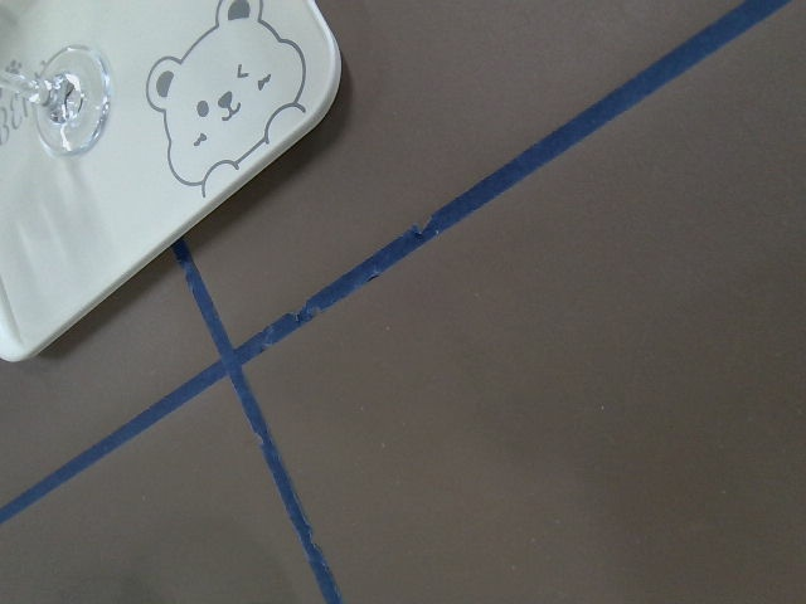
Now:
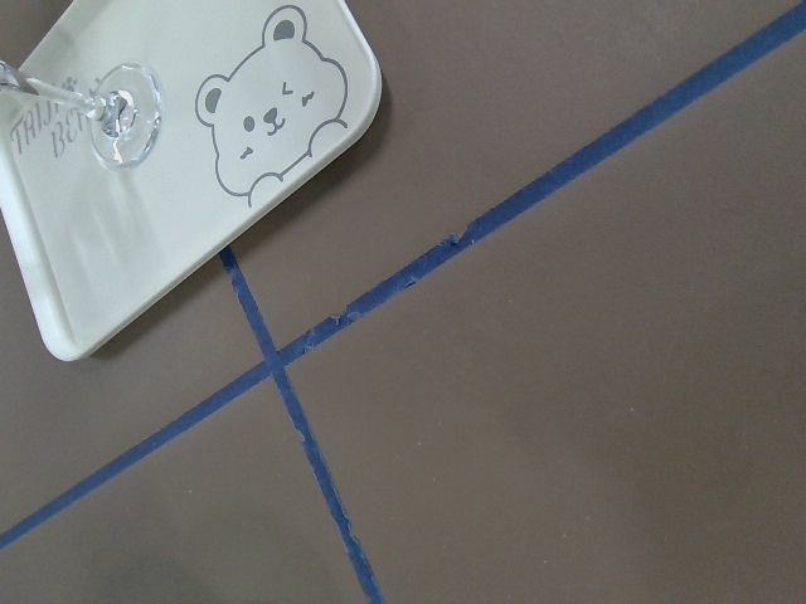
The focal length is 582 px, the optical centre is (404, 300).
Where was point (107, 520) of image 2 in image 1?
[57, 529]
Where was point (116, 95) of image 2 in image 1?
[62, 78]
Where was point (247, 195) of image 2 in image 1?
[201, 184]
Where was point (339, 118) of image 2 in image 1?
[297, 103]
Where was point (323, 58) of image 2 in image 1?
[279, 39]
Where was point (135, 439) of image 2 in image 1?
[85, 444]
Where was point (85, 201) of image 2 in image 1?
[30, 192]
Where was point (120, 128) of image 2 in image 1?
[66, 114]
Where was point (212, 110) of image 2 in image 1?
[163, 94]
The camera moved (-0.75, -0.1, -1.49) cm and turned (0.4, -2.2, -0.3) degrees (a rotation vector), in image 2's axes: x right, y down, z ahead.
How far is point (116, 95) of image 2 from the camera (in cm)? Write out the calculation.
Match in image 1: (62, 78)
Lens distortion: small
With the camera's turn undone = (62, 78) rotated by (-0.4, 2.2, 0.3) degrees = (93, 86)
Shift in x = 93 - 116 = -23 px
Pixels from centre = 93 - 404 = -311 px
Depth = (focal length · move right - pixels from centre · move ahead) / shift = (582 · (-0.75) - (-311) · (-1.49)) / (-23) = (-436.5 - 463.39) / (-23) = -899.89 / (-23) = 39.1 cm
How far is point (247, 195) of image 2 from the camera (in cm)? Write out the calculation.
Match in image 1: (201, 184)
Lens distortion: small
With the camera's turn undone = (201, 184) rotated by (-0.4, 2.2, 0.3) degrees = (227, 189)
Shift in x = 227 - 247 = -20 px
Pixels from centre = 227 - 404 = -177 px
Depth = (focal length · move right - pixels from centre · move ahead) / shift = (582 · (-0.75) - (-177) · (-1.49)) / (-20) = (-436.5 - 263.73) / (-20) = -700.23 / (-20) = 35.0 cm
